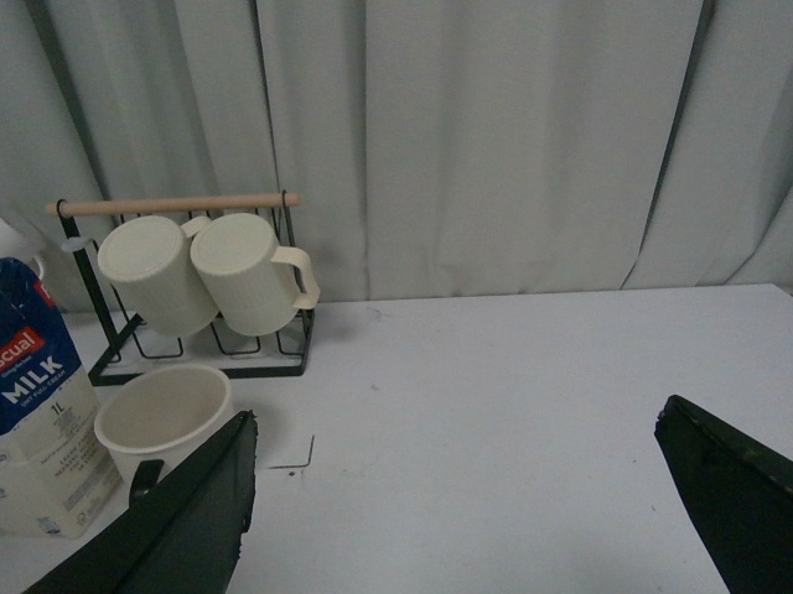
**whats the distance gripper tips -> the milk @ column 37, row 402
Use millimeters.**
328 millimeters.

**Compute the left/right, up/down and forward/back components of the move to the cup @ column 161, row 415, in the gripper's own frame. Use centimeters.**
Left: 20.3 centimeters; down: 21.3 centimeters; forward: 22.7 centimeters.

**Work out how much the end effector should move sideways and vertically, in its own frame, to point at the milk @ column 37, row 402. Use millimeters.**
Left: 243 millimeters; down: 146 millimeters.

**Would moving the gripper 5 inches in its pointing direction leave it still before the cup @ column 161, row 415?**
Yes.

